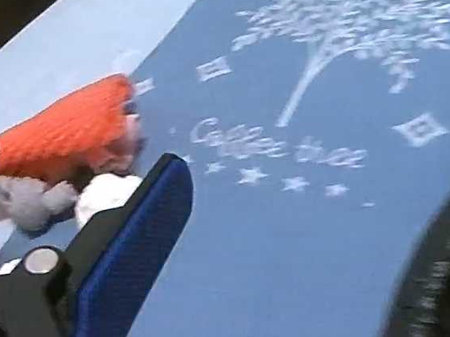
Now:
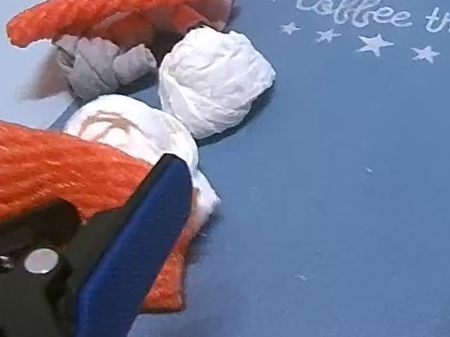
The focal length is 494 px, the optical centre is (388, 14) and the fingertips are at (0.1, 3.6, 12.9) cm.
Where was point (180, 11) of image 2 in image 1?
[92, 152]
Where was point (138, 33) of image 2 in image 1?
[60, 170]
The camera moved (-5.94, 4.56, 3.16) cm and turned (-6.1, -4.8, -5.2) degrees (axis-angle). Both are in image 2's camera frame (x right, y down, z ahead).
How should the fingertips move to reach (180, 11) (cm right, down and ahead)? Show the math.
In image 1: (92, 152)
Lens distortion: too large to triangulate
Estimated depth: about 27.4 cm
Right of the camera: about -12.3 cm
Down from the camera: about -0.2 cm
Offset = (right, down, depth) - fingertips = (-12.3, -0.2, 27.4) - (0.1, 3.6, 12.9) = (-12.4, -3.8, 14.5) cm
Between the fingers? no
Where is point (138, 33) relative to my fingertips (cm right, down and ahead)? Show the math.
In image 1: (60, 170)
Lens distortion: too large to triangulate
Estimated depth: about 26.6 cm
Right of the camera: about -14.9 cm
Down from the camera: about 1.1 cm
Offset = (right, down, depth) - fingertips = (-14.9, 1.1, 26.6) - (0.1, 3.6, 12.9) = (-15.0, -2.5, 13.7) cm
Between the fingers? no
